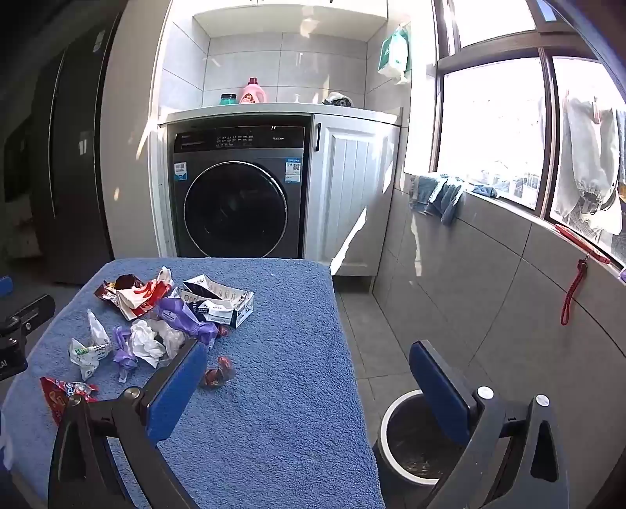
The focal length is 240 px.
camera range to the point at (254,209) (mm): 989
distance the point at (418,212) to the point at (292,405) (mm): 820
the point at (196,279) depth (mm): 403
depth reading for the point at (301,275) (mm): 503
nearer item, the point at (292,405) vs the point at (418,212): point at (292,405)
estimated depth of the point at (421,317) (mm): 817
